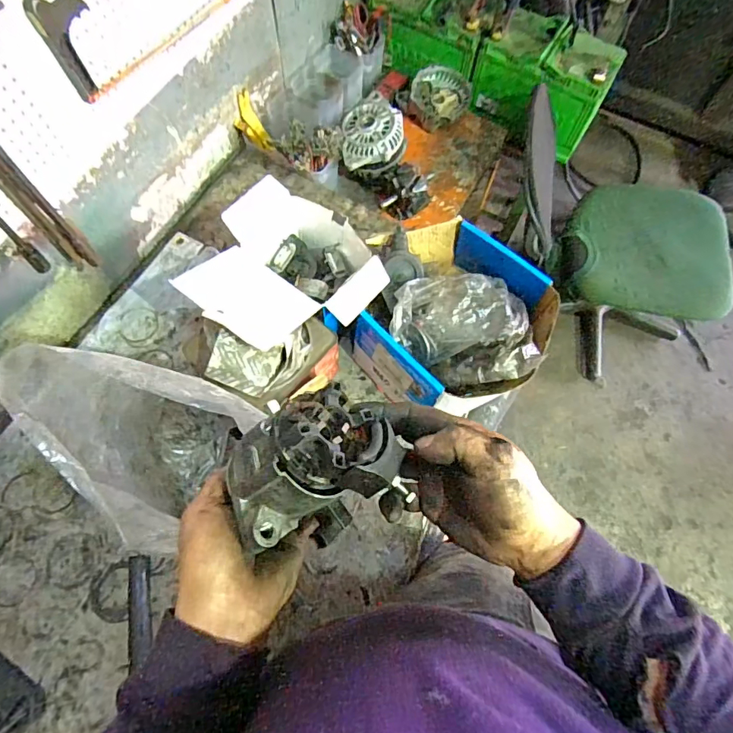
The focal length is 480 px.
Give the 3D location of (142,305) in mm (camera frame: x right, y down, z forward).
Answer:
(-410, -112, 881)

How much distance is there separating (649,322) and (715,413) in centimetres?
32.7

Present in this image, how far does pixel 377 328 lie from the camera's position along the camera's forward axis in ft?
2.388

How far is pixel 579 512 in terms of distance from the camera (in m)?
1.329

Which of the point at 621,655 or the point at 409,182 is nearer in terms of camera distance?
the point at 621,655

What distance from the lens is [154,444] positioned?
2.488ft

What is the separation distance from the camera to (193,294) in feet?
2.157

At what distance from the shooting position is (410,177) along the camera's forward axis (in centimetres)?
96.9

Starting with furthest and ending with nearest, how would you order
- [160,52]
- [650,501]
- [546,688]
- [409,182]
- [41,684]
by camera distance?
1. [650,501]
2. [409,182]
3. [160,52]
4. [41,684]
5. [546,688]

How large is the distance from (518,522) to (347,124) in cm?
94.1

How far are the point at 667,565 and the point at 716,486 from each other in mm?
282

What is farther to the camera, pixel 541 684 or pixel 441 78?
pixel 441 78

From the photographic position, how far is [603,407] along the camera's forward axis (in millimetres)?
1422

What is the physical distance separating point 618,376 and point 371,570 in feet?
3.539

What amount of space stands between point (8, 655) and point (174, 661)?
58.3 centimetres

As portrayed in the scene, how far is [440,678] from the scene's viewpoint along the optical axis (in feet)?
0.837

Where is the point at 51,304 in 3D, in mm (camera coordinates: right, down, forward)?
(-527, -103, 805)

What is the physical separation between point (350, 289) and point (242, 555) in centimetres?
47.5

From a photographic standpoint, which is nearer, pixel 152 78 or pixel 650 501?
pixel 152 78

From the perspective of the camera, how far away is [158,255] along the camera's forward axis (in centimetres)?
93.1

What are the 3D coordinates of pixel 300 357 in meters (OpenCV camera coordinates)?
(-0.098, -0.014, 0.711)

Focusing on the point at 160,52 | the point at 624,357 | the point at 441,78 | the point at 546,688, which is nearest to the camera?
the point at 546,688

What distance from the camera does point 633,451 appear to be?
138.7cm
